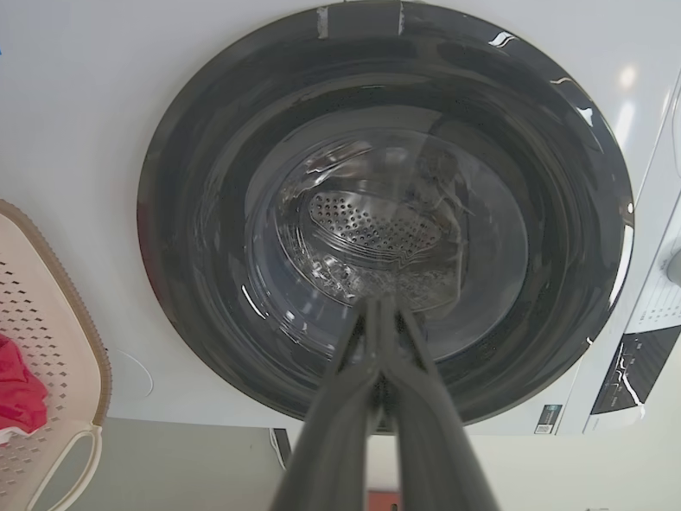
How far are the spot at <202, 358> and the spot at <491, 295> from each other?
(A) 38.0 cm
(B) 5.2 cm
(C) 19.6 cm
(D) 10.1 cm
(A)

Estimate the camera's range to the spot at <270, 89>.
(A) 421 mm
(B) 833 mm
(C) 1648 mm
(A)

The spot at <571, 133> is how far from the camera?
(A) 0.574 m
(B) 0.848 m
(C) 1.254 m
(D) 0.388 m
(D)

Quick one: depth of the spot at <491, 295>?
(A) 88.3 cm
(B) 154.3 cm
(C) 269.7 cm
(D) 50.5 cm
(D)

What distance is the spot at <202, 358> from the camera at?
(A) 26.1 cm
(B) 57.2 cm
(B)

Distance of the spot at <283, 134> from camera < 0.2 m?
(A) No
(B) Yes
(A)

